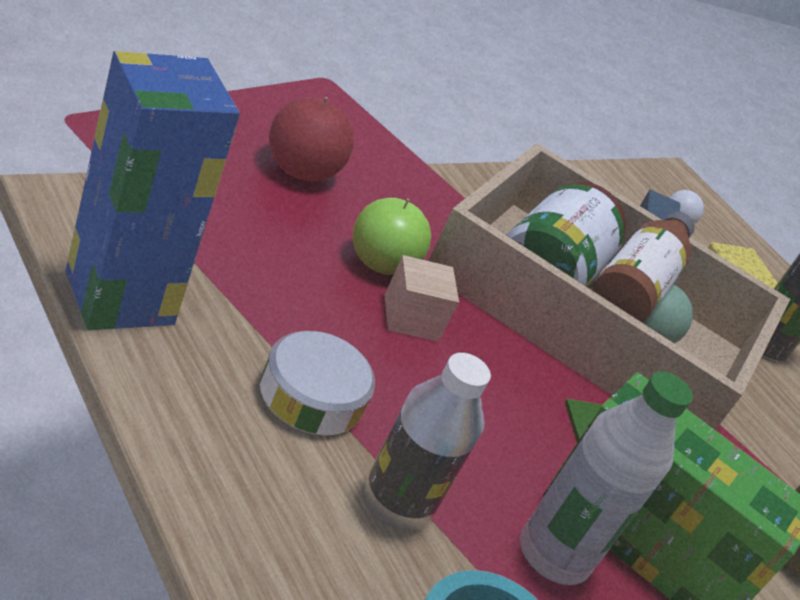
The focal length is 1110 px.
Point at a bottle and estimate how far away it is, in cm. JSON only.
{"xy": [427, 445], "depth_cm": 75.1}
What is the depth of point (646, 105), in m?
3.17
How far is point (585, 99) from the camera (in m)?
3.06
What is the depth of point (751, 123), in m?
3.35
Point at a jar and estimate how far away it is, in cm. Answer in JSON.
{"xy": [574, 230], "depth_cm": 102.4}
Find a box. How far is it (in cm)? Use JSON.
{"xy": [148, 188], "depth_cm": 77.2}
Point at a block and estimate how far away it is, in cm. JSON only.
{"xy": [421, 298], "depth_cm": 94.9}
